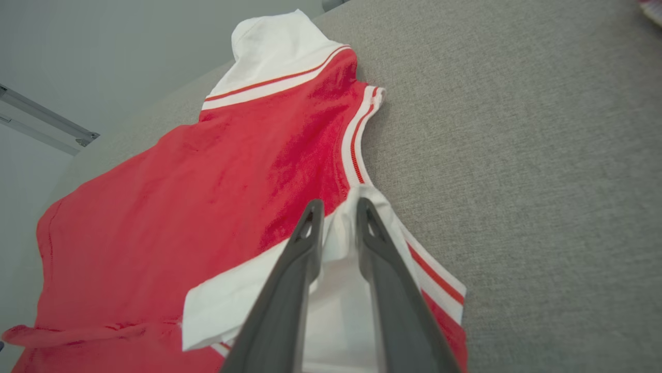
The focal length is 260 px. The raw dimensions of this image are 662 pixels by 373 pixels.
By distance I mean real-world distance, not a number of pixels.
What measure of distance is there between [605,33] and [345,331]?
226mm

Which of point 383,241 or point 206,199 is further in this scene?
point 206,199

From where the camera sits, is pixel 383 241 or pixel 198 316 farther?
pixel 198 316

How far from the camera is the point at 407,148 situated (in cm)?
16.1

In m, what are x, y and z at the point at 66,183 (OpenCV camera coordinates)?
(-0.452, -0.002, 0.419)

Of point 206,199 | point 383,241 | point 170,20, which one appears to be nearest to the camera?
point 383,241

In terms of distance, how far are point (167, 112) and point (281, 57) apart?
0.677 feet

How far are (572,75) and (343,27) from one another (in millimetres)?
199

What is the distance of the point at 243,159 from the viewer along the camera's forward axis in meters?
0.217

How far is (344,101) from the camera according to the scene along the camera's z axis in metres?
0.186

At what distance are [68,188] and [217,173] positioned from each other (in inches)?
14.65

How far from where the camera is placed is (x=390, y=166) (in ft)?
0.528

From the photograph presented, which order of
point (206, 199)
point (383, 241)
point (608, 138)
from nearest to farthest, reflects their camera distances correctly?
point (383, 241)
point (608, 138)
point (206, 199)

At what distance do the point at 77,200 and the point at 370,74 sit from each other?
1.293 ft

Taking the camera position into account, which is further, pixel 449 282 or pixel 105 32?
pixel 105 32

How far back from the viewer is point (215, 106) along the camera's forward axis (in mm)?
250

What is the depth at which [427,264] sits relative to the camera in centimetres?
12.5

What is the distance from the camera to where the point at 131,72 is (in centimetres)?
71.7

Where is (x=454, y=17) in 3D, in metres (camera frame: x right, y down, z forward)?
(0.098, -0.131, 0.195)

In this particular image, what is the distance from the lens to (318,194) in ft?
0.522

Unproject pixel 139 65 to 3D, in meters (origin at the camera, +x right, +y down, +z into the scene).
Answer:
(-0.534, -0.336, 0.698)

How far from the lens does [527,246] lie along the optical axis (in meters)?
0.117

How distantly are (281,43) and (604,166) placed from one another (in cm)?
25.8
